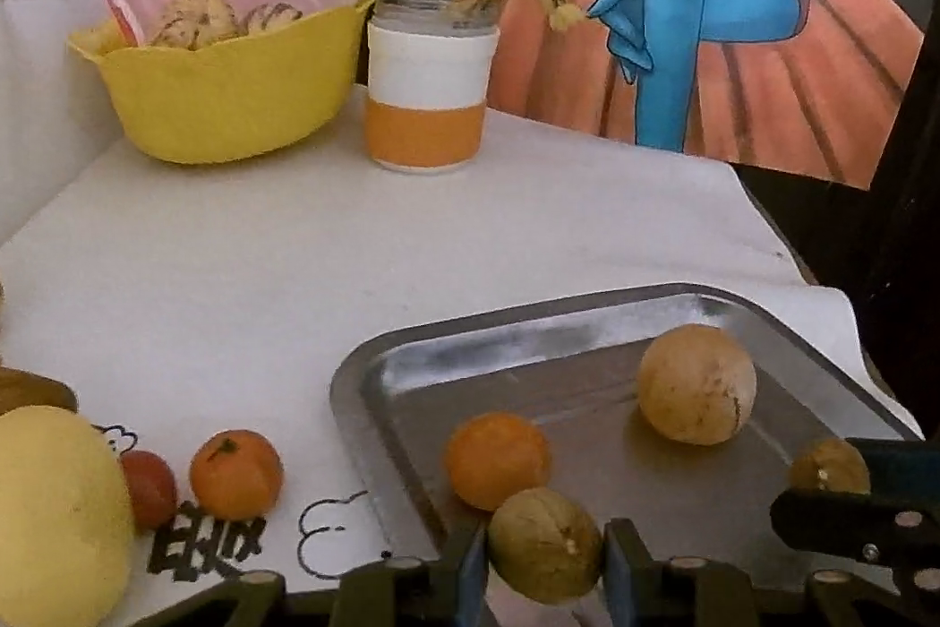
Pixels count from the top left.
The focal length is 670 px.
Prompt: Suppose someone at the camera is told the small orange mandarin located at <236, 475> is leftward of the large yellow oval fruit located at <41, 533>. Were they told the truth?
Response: no

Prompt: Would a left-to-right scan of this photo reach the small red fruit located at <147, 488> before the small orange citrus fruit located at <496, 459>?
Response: yes

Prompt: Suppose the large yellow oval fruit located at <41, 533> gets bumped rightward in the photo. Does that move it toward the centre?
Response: yes

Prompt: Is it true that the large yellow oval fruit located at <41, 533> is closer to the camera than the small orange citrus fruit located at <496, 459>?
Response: yes

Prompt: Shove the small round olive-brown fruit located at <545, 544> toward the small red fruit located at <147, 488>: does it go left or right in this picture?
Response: left

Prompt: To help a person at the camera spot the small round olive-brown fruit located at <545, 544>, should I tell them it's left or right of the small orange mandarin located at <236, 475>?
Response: right

